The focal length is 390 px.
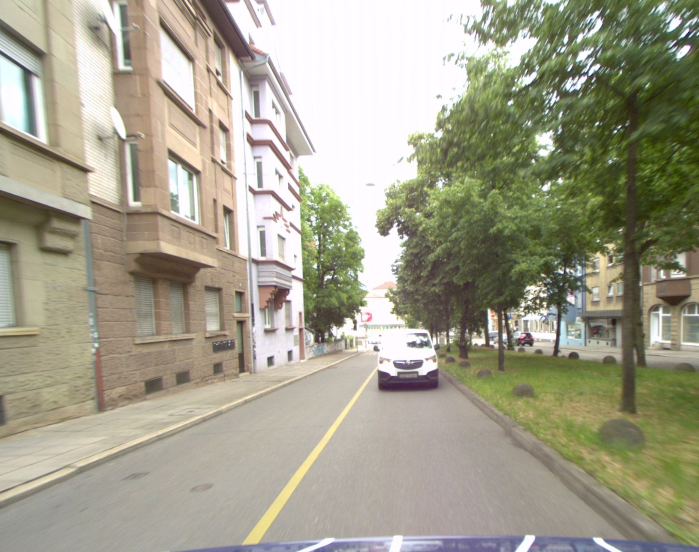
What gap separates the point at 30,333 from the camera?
25.5 ft

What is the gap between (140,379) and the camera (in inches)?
409

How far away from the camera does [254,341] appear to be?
18.0 metres

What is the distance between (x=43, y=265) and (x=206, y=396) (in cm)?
548

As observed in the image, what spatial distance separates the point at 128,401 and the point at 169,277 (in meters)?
3.65

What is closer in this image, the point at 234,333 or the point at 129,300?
the point at 129,300

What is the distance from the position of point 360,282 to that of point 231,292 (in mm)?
24979

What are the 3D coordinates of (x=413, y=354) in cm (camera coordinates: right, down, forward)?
(193, 245, 1181)

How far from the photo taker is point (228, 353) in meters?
15.5

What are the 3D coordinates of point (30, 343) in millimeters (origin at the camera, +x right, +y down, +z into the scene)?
(-5757, 1284, 7702)

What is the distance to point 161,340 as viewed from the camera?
11442 mm

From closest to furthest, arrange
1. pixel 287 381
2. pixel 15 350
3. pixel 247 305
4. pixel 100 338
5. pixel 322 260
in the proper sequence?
pixel 15 350 → pixel 100 338 → pixel 287 381 → pixel 247 305 → pixel 322 260

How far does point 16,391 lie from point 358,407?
6.26m

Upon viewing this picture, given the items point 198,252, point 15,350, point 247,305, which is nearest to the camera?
point 15,350

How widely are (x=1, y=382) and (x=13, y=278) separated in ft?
5.94

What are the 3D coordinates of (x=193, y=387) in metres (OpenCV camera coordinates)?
(-5.03, 3.60, 12.74)

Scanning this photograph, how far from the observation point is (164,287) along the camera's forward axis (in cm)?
1187

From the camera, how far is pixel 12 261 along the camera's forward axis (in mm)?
7739

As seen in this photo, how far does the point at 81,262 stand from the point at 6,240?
1.55m

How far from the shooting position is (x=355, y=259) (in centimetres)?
3740

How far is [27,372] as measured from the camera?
7.57 metres

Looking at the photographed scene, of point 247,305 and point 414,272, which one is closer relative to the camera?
point 247,305

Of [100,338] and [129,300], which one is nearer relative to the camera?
[100,338]
